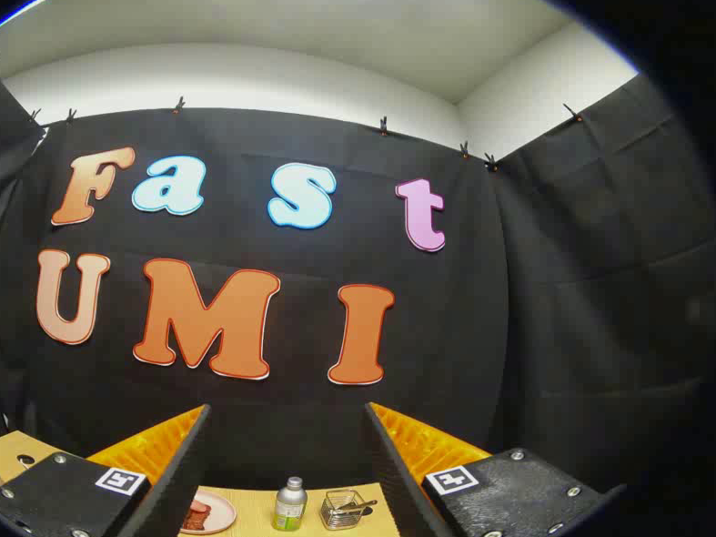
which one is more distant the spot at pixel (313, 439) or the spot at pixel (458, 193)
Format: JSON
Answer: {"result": "spot at pixel (458, 193)"}
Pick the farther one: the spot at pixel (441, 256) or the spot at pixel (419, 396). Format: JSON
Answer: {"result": "spot at pixel (441, 256)"}
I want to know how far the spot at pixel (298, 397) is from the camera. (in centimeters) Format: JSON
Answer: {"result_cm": 67.0}
